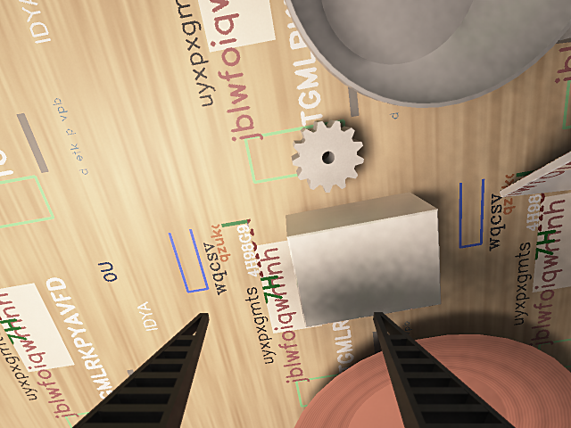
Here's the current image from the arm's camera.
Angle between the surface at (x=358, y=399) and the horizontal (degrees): 20 deg
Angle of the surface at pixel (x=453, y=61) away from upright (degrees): 34 deg
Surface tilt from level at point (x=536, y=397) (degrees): 20 deg
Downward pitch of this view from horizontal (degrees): 72 deg
